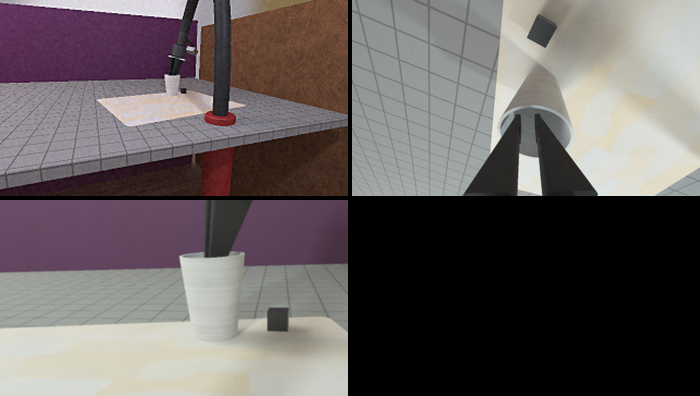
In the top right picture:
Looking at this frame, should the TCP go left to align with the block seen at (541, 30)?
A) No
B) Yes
A)
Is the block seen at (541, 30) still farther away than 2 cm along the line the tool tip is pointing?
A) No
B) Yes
B)
